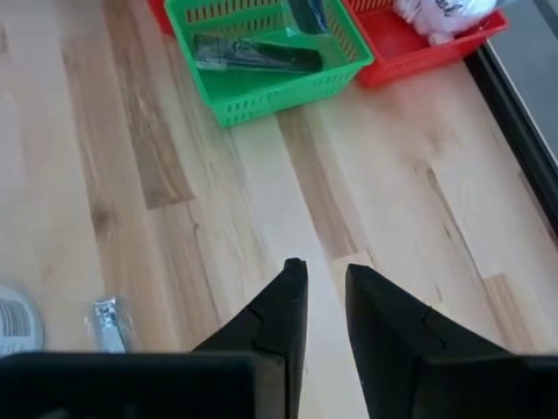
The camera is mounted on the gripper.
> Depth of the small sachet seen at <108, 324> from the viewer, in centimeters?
28.4 cm
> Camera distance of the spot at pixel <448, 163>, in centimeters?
36.6 cm
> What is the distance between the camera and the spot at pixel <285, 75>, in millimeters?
369 mm
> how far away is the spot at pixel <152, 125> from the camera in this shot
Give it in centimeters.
34.4 cm
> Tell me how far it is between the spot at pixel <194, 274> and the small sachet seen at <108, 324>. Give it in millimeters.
72 mm
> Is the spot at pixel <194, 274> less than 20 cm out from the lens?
No
